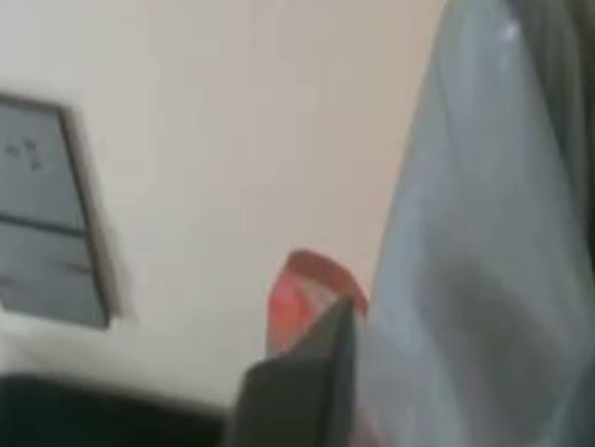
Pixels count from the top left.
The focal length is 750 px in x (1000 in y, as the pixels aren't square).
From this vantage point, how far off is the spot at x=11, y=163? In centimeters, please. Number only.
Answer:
55.0
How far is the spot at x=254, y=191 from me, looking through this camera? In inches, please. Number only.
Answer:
20.6
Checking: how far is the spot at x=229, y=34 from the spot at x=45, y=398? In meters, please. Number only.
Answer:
0.376
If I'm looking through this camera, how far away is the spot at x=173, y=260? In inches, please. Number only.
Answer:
22.9
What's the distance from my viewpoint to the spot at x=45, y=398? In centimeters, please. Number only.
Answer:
71.1
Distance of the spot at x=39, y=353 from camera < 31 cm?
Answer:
No
